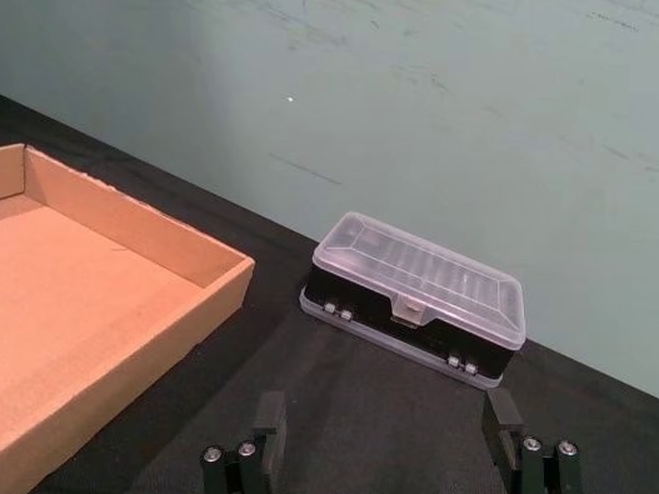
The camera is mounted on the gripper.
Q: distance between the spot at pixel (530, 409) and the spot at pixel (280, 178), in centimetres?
50.9 cm
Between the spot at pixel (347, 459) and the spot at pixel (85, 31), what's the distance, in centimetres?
79.0 cm
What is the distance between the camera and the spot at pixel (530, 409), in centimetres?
33.6 cm
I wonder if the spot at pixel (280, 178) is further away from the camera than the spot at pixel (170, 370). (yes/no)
yes
